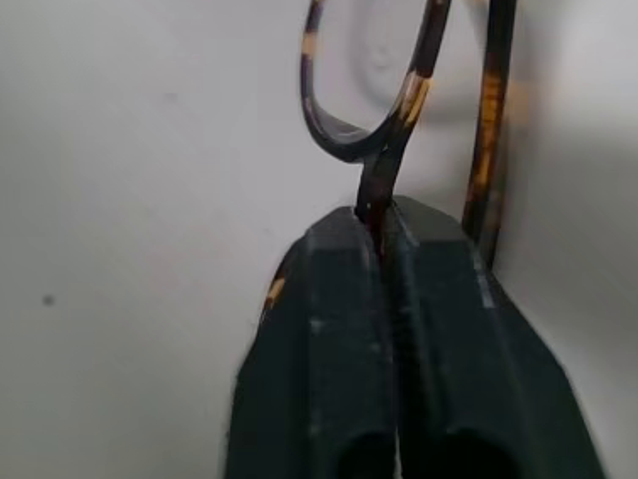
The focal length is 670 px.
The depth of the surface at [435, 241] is eight centimetres.
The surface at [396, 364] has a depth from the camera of seven centimetres.
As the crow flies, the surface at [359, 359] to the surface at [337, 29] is nine centimetres.
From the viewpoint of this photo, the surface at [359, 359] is six centimetres away.
